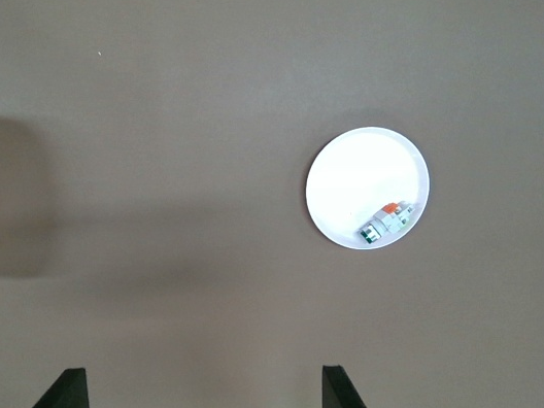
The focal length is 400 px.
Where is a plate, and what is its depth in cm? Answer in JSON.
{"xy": [353, 182], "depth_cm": 60.9}
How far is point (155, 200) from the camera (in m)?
0.623
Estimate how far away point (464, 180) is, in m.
0.609
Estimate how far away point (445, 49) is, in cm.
56.9
